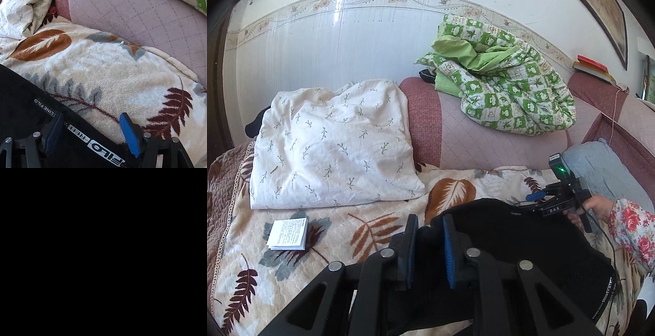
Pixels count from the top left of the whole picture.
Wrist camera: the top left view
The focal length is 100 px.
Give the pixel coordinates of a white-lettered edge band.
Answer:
(105, 149)

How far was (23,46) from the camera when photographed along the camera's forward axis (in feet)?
0.597

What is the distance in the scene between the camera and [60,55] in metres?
0.168

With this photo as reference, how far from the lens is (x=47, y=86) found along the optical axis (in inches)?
5.48

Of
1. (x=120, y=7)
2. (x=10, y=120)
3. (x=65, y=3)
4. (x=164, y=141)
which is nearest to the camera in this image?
(x=164, y=141)

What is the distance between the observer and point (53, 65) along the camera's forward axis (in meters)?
0.155

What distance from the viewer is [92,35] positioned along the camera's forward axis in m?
0.195

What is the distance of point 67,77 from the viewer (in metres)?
0.148

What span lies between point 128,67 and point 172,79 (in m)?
0.082

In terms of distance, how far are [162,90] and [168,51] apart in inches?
3.39

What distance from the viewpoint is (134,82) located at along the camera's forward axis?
147mm

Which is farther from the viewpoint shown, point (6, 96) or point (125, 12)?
point (125, 12)

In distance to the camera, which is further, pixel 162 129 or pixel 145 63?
pixel 145 63

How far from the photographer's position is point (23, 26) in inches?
7.01

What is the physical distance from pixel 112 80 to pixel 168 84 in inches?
3.76

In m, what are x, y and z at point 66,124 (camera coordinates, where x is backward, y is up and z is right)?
(-0.106, -0.046, -0.040)

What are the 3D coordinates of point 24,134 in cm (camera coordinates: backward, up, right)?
(-9.2, -6.5, -9.9)

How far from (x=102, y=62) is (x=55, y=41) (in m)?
0.108

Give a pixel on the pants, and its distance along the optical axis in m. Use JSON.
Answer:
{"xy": [7, 96], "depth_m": 0.110}
